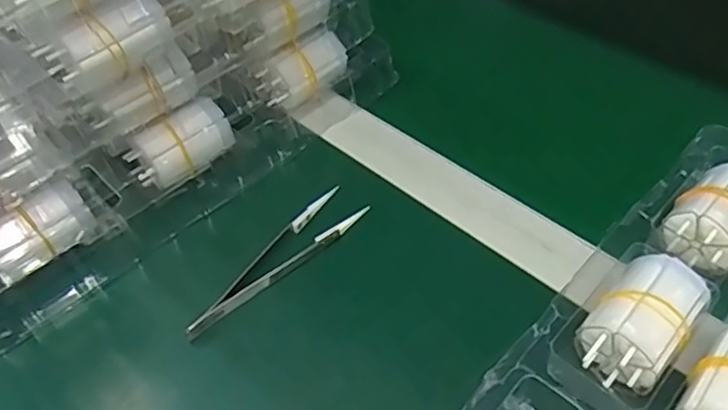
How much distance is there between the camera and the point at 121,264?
36.5 centimetres

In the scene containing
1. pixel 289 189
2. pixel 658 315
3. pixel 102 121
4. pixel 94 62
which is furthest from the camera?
pixel 289 189

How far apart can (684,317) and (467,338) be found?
147 mm

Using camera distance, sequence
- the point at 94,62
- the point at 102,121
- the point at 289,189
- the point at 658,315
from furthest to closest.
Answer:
1. the point at 289,189
2. the point at 102,121
3. the point at 94,62
4. the point at 658,315

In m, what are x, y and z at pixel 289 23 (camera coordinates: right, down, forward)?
(-0.049, -0.119, 0.411)

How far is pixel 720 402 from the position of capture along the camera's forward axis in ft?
0.825

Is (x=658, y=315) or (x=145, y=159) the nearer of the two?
(x=658, y=315)

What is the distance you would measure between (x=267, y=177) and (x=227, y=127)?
0.133ft

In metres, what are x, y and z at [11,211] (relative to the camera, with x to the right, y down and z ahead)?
(-0.194, 0.004, 0.344)

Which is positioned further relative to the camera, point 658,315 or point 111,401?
point 111,401

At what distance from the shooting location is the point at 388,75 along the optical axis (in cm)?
44.6

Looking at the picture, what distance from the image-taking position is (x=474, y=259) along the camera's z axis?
387 mm

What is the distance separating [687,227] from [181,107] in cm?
29.7

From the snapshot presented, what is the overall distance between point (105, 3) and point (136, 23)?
0.79 inches

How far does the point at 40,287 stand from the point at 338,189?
0.590 ft

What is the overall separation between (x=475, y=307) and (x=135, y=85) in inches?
9.58

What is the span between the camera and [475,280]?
0.391 meters

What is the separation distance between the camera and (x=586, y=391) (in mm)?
297

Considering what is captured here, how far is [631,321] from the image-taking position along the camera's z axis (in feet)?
0.901

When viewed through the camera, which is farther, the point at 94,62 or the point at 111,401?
the point at 111,401

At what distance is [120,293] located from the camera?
37.3 cm

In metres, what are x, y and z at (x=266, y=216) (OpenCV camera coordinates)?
(-0.063, 0.008, 0.405)

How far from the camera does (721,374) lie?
10.33 inches
